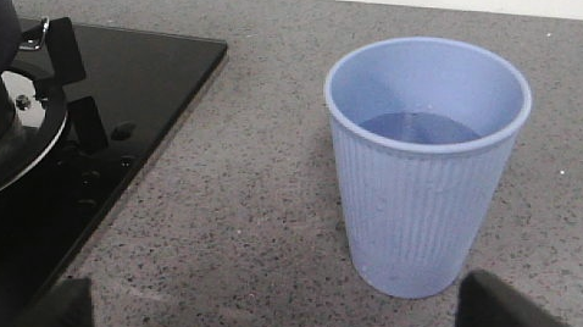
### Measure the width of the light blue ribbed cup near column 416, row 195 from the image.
3 inches, roughly.

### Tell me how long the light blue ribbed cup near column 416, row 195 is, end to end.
It measures roughly 5 inches.

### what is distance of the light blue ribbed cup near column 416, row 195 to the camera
I'd estimate 9 inches.

